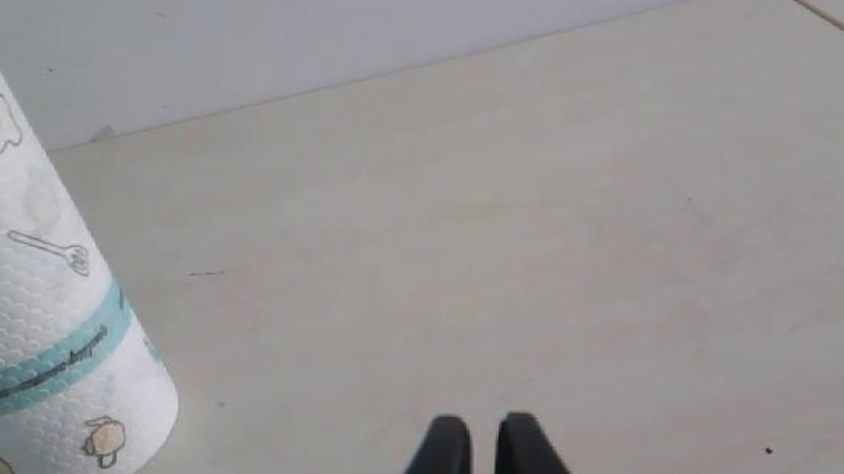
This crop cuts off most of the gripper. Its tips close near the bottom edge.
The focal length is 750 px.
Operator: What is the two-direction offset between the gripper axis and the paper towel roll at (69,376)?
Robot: left by 170mm, down by 80mm
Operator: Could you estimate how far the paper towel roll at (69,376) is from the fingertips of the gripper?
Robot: 260mm
